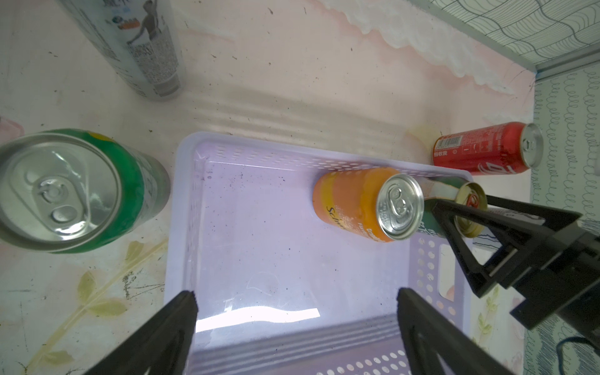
In the gripper's camera frame, the direction toward the green can at [82, 188] is up.
From the fingertips, the distance to the orange can at [372, 202] comes to 0.106 m.
Along the camera's viewing axis, the silver can at [128, 29] is 0.118 m out.
Lining the jaws up with the silver can at [128, 29] requires a translation of 0.094 m left and 0.107 m up.
Laterally, the red can at [503, 149] lies away from the gripper tips by 0.265 m right.
The TCP must translate sideways to align with the green can at [82, 188], by 0.110 m left.
